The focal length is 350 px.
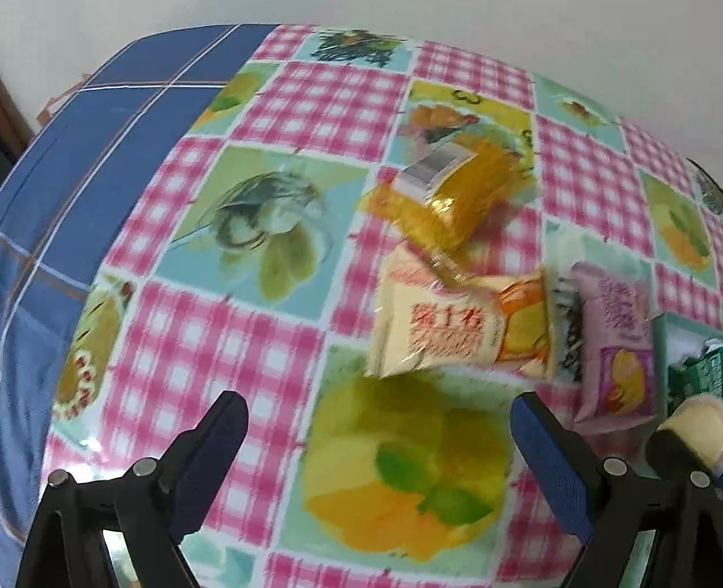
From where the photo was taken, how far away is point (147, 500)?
5.5 centimetres

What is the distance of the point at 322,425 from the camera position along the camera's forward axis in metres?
0.17

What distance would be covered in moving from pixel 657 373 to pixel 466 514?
0.15 m

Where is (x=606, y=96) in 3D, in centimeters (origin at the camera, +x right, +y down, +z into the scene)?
(29.0, -24.1, 28.6)

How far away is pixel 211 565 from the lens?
5.11 inches

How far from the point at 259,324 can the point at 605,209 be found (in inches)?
10.93

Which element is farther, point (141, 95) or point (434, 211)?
point (141, 95)

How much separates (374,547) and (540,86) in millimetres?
429

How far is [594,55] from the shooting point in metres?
0.25

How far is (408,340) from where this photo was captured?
6.21 inches

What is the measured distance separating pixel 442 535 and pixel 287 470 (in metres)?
0.09

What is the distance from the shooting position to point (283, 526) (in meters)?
0.14

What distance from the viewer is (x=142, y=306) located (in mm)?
185

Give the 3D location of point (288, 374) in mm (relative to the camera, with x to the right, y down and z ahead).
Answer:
(-39, 42, 176)

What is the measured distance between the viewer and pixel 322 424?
0.17 metres

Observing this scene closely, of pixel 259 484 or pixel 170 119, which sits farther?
pixel 170 119

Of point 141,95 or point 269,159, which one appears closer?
point 269,159

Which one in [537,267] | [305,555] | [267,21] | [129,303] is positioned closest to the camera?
[305,555]

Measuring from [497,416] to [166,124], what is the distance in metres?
0.35

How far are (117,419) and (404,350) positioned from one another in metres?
0.17

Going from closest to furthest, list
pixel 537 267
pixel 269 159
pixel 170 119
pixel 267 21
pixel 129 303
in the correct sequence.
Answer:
1. pixel 129 303
2. pixel 537 267
3. pixel 269 159
4. pixel 170 119
5. pixel 267 21

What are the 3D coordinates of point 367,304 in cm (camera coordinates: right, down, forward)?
(0.3, 0.6, 19.3)

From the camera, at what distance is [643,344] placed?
0.501 ft
